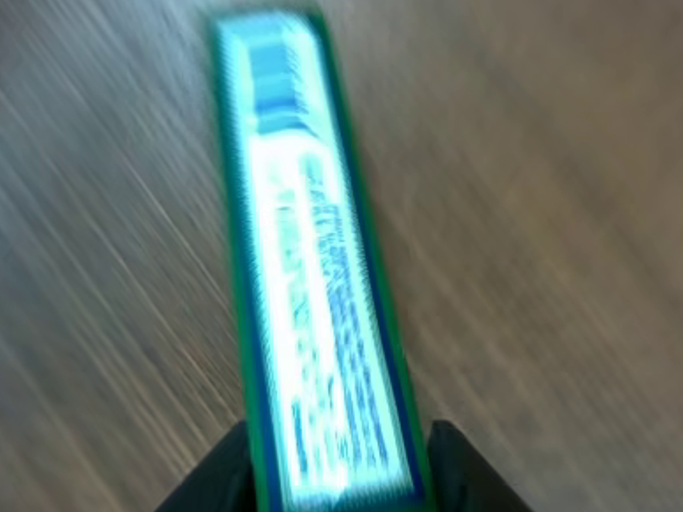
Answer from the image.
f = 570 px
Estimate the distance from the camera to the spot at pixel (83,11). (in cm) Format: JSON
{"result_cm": 14.2}
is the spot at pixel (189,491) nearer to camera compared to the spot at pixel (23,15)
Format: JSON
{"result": true}
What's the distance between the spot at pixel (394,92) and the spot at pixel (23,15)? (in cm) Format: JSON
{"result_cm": 9.5}
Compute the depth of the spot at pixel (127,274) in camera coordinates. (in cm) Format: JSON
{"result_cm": 13.8}
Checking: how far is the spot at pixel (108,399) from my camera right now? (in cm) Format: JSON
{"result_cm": 13.7}
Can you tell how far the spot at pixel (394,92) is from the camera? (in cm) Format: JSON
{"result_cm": 14.2}
